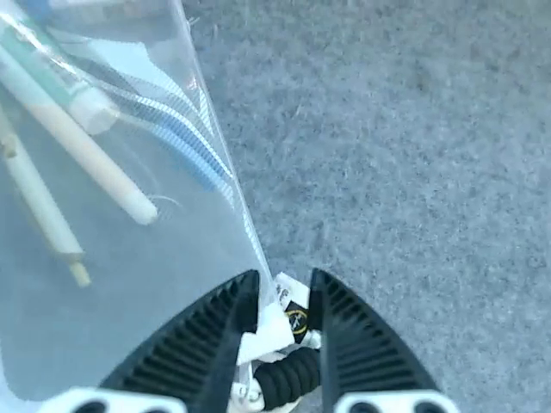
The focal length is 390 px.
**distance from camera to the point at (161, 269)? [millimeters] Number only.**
190

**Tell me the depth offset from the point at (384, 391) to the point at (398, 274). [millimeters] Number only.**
141

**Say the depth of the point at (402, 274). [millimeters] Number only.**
222

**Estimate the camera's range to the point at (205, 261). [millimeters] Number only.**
195

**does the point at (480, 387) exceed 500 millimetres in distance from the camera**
no

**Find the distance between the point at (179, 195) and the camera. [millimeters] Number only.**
199

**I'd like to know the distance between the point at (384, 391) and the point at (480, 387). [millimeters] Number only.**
173

